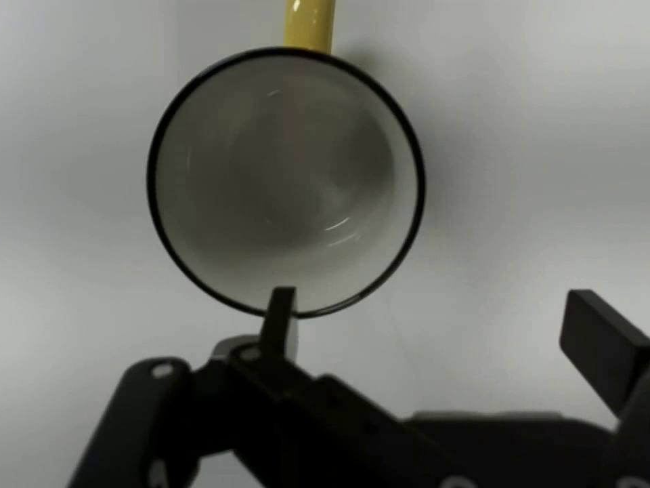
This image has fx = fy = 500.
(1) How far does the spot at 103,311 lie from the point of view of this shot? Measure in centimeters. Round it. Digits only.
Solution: 30
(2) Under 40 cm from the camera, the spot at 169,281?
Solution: Yes.
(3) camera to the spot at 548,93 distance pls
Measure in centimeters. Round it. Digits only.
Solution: 25
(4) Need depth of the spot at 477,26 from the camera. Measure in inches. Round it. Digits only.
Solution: 9
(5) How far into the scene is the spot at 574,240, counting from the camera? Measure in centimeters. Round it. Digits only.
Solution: 27
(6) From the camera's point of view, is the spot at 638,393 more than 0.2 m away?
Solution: No.
